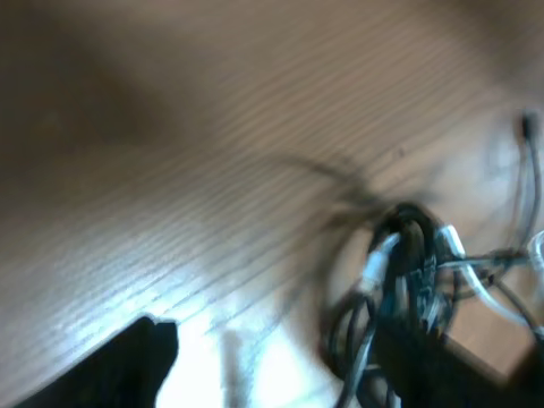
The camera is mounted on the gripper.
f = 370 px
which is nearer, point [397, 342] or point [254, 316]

point [397, 342]

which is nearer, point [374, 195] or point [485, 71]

point [374, 195]

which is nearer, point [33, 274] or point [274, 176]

point [33, 274]

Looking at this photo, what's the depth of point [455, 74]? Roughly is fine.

The camera is 248 millimetres from point [455, 74].

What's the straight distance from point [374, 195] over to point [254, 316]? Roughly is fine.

Around 101 millimetres.

